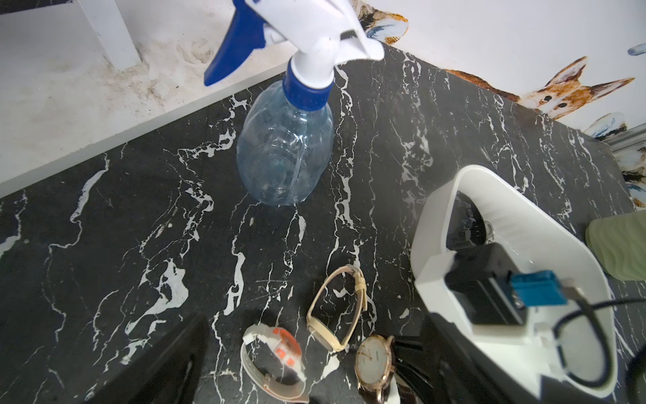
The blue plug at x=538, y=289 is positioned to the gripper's right.
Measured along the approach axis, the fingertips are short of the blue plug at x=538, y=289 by 1.3 centimetres.
